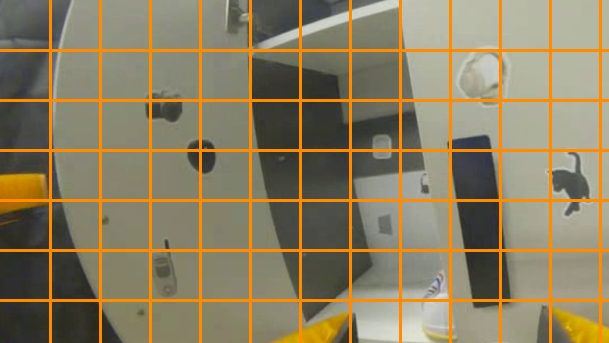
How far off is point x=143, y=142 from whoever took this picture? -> Close to 31.8cm.
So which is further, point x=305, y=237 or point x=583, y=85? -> Point x=305, y=237 is deeper.
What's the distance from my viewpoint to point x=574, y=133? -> The depth is 22.8cm.
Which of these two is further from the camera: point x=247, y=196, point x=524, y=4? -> Point x=247, y=196, I'd say.
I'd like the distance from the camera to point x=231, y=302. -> Somewhere near 37.3cm.
